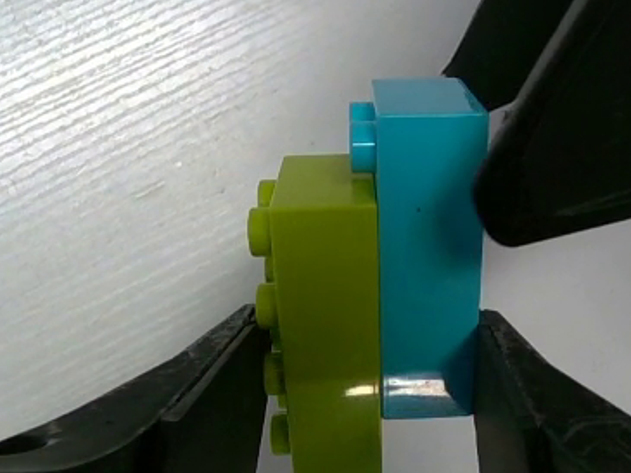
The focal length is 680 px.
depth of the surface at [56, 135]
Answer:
Maybe 9.4 inches.
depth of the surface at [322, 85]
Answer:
Maybe 10.1 inches.
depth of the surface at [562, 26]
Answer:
Maybe 3.6 inches.
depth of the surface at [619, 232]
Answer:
Maybe 11.4 inches.
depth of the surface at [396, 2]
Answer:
Maybe 10.3 inches.
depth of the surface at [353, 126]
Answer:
Maybe 4.8 inches.
